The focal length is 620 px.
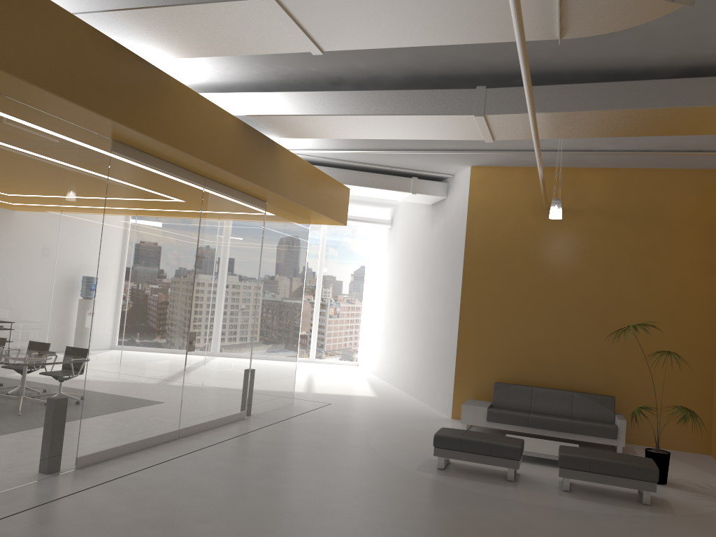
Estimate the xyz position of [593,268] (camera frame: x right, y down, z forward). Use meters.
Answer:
(3.93, 0.01, 10.36)

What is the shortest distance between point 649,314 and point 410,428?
14.1 ft

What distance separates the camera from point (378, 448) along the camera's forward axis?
26.6ft

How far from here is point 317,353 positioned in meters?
18.6

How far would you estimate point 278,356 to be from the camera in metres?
10.2

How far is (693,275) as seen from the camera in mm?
9882

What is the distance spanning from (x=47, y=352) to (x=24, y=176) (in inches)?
62.2

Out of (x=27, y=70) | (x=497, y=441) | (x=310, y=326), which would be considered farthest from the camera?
(x=310, y=326)

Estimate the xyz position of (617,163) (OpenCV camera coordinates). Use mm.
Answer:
(4220, -1710, 10074)

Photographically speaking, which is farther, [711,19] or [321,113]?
[321,113]

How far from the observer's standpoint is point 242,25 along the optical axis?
206 inches

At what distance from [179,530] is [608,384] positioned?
766 cm

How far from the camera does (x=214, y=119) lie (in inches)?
279

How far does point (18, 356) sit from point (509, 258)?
7.85 metres

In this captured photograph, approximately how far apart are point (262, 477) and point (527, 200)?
22.3 feet

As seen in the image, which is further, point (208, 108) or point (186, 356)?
point (186, 356)

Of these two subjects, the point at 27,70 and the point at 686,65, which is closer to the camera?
the point at 27,70

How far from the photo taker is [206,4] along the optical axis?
16.1 ft

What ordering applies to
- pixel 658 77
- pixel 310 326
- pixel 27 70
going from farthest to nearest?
pixel 310 326 → pixel 658 77 → pixel 27 70

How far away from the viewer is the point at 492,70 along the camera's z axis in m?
6.74

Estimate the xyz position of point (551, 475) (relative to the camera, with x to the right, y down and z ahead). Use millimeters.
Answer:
(2328, 2497, 7468)

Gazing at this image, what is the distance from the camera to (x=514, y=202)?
35.6 feet

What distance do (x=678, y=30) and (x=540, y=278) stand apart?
18.5 ft
